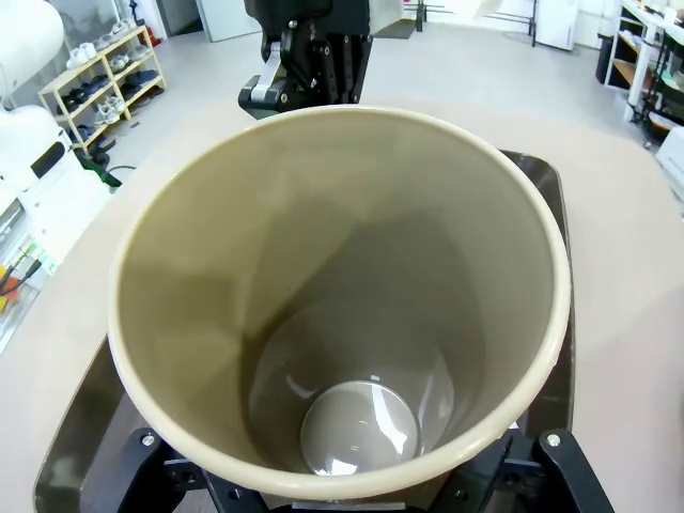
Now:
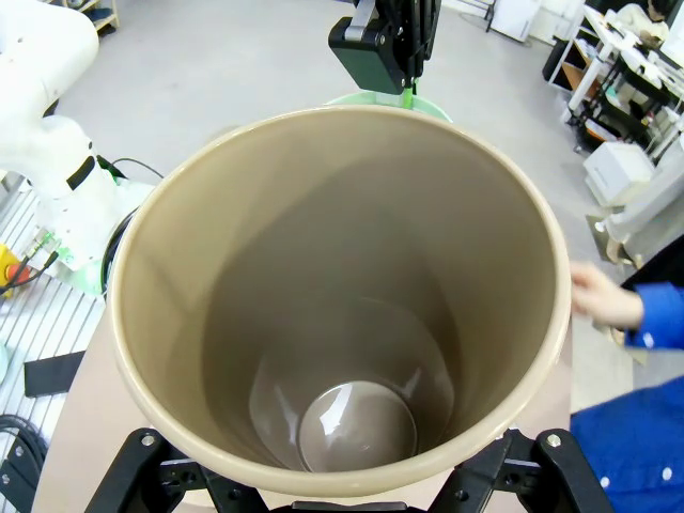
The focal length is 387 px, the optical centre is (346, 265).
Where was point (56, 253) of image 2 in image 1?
[38, 262]
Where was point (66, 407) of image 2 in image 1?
out of view
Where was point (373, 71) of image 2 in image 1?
out of view
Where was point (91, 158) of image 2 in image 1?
[59, 145]
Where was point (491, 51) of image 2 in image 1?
[539, 64]
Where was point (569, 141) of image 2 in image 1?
[636, 138]
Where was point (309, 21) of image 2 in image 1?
hidden
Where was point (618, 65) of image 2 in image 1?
[666, 45]
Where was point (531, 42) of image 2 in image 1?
[579, 49]
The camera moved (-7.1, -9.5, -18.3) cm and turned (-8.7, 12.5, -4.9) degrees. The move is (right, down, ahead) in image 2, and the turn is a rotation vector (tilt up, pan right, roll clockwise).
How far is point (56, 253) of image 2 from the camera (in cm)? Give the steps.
In image 1: (38, 262)
Lens distortion: too large to triangulate
Depth by eye ≈ 52.8 cm
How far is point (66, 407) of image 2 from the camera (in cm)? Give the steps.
In image 1: out of view, so can't triangulate
Depth by eye ≈ 34.3 cm
